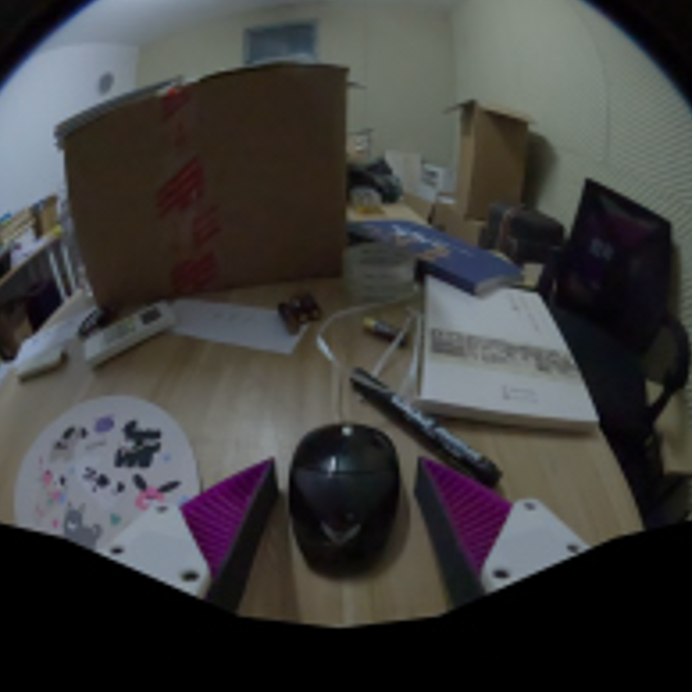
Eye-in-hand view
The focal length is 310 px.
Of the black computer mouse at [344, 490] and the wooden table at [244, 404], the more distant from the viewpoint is the wooden table.
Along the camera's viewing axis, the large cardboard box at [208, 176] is 0.32 meters out.
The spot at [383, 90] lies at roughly 2.63 meters from the camera.
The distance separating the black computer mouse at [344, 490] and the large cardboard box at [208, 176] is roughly 0.38 meters.
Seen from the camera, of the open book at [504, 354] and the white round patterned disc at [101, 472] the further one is the open book.
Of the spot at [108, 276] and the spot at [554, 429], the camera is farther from the spot at [108, 276].
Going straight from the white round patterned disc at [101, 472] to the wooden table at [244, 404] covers 0.15 meters.
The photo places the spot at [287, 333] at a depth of 0.34 meters.
